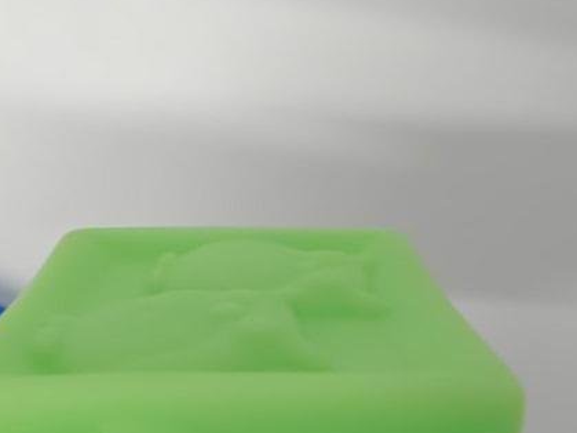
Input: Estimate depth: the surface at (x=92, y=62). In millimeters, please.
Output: around 215 millimetres
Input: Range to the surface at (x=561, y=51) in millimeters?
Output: around 223 millimetres
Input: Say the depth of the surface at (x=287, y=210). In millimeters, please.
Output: around 230 millimetres
